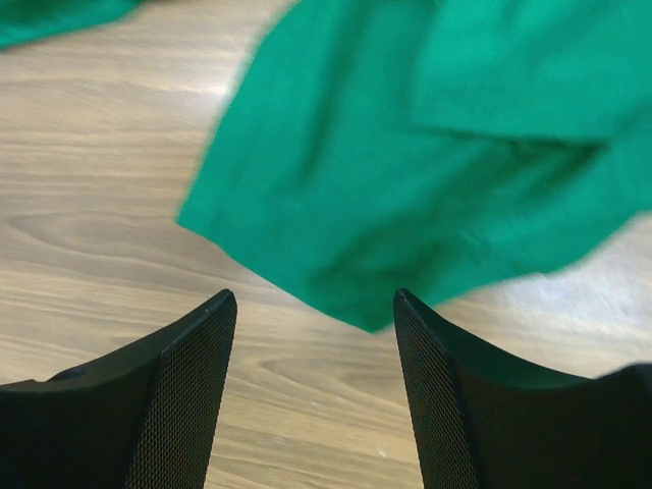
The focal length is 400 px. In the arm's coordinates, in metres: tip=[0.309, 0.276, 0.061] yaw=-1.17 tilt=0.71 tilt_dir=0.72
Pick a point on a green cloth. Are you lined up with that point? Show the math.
Green cloth: pixel (442, 150)
Spot straight below the gripper: (341, 268)
Offset right in the image ≈ 0.045 m
Offset up in the image ≈ 0.054 m
Image right, in the arm's axes = (cos(yaw), sin(yaw)) = (cos(-1.17), sin(-1.17)) = (0.390, -0.921)
Image up, in the arm's axes = (-sin(yaw), cos(yaw)) = (0.921, 0.390)
Move = offset right × image right + offset up × image up = 0.045 × (0.390, -0.921) + 0.054 × (0.921, 0.390) = (0.067, -0.020) m
Target = tip + move = (0.309, 0.276) + (0.067, -0.020) = (0.376, 0.256) m
Distance to move = √(0.067² + (-0.020)²) = 0.070 m
Lined up (within 0.02 m)? 0.070 ≥ 0.02, so no
